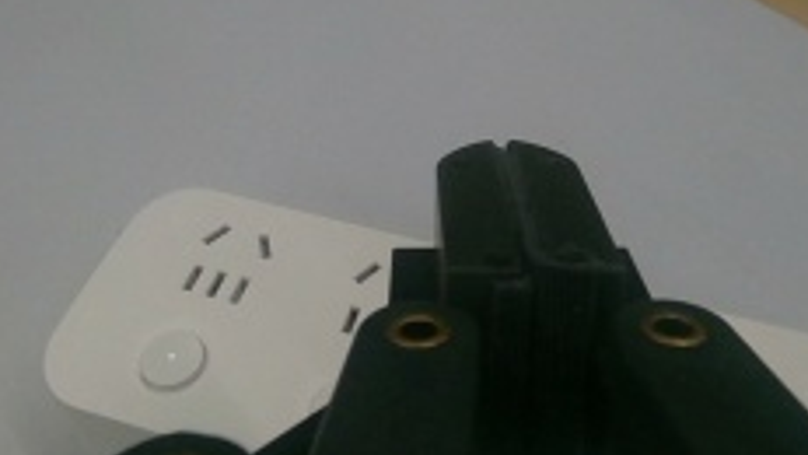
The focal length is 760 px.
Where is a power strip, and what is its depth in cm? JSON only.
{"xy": [236, 288], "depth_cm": 19.1}
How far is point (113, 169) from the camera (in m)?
0.260
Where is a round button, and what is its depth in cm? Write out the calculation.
Position in the image: (176, 355)
Endpoints: (141, 360), (204, 360)
Size in the image = 204 − 141 = 63 px
Real size ≈ 1.5 cm
Distance = focal length × real size ÷ size in the image = 760 × 1.5 ÷ 63 = 18.1 cm
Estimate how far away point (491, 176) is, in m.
0.095
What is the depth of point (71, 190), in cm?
25.2
